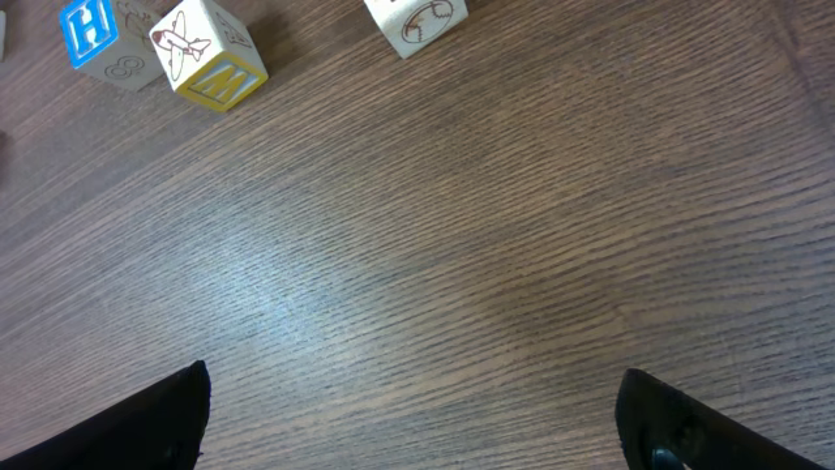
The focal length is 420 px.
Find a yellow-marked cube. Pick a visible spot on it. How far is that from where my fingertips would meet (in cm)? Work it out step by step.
Where the fingertips would meet: pixel (412, 389), depth ≈ 9.5 cm
Yellow-marked cube: pixel (204, 45), depth ≈ 17.0 cm
Ahead = object depth − fingertip depth = 17.0 − 9.5 = 7.5 cm
Right of the fingertips ≈ -8.5 cm
Down from the fingertips ≈ -11.1 cm
Distance = √(ahead² + right² + down²) = √(7.5² + (-8.5)² + (-11.1)²) = 15.9 cm
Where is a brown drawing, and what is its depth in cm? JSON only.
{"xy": [427, 21], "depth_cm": 15.8}
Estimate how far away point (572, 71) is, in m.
0.154
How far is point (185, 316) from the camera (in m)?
0.204
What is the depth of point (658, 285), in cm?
14.4
